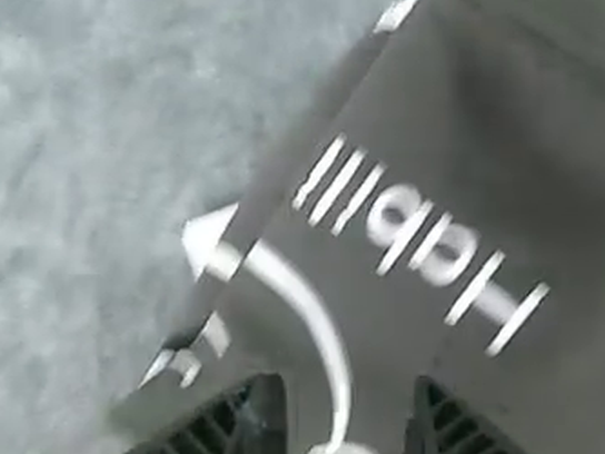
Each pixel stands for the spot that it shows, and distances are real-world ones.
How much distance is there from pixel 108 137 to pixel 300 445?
0.110m

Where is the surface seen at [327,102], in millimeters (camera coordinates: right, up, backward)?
(8, 37, -248)

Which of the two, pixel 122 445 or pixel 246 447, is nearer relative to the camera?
pixel 246 447

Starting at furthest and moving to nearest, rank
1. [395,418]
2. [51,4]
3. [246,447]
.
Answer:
1. [51,4]
2. [395,418]
3. [246,447]

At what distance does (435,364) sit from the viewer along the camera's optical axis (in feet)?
0.662

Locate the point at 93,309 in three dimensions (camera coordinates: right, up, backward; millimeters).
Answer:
(-64, -25, -254)

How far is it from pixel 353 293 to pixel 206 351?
4.0 centimetres

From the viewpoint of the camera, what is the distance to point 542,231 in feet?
0.649

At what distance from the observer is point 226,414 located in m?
0.123

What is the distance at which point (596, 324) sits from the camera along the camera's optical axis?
196mm

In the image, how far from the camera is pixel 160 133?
25.0cm

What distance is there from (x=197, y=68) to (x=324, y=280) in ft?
0.271

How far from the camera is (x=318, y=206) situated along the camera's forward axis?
0.681ft

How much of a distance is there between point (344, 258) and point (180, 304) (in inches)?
2.82

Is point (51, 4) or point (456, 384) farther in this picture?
point (51, 4)

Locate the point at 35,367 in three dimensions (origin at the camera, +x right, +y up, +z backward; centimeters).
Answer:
(-8.2, -4.3, -25.4)

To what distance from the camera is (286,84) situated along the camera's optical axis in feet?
0.825

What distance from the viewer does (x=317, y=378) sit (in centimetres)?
20.3

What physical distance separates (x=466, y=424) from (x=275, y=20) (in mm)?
162

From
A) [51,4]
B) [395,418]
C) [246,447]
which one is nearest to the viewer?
[246,447]

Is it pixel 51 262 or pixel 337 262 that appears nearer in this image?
pixel 337 262

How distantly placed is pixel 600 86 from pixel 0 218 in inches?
6.76

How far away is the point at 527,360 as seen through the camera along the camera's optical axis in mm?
199
